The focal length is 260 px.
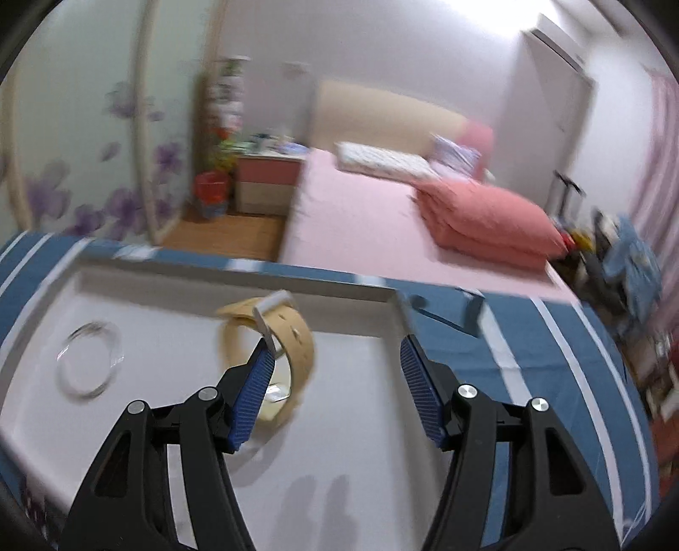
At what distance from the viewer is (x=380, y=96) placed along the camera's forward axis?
158.1 cm

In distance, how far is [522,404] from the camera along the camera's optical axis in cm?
17.1

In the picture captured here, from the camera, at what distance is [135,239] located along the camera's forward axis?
1.135 m

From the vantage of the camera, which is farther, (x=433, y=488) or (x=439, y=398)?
(x=433, y=488)

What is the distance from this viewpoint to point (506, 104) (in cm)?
156.7

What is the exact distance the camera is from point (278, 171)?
1631 mm

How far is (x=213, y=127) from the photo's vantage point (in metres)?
1.543

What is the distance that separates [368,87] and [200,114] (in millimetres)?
1296

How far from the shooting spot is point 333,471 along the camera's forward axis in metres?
0.124

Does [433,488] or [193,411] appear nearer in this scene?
[193,411]

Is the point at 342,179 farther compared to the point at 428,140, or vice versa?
the point at 428,140

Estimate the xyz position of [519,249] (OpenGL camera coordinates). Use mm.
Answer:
(798, 115, -956)

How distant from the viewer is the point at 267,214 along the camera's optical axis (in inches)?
72.01

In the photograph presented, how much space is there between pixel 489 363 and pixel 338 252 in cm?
69.7

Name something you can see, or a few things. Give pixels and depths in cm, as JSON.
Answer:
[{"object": "tray", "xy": [348, 424], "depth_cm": 15.1}, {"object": "beige watch", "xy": [271, 339], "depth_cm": 10.9}]

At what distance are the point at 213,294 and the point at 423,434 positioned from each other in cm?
19.1

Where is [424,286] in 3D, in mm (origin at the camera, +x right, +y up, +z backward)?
(95, -13, -282)

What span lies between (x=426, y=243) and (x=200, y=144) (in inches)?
72.32
